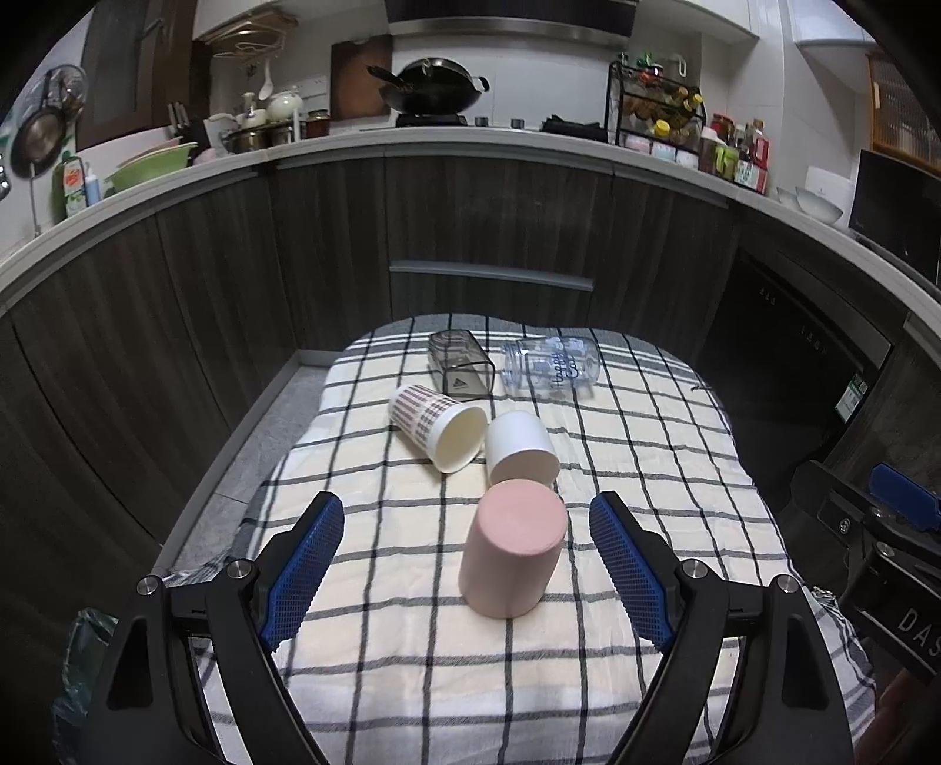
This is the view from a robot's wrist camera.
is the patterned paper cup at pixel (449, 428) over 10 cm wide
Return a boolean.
False
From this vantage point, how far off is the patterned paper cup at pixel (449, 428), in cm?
33.4
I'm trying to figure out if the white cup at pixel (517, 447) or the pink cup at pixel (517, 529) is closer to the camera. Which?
pink cup
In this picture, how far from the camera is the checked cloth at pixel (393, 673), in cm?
21.1
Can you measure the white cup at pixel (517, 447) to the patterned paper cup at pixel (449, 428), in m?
0.066
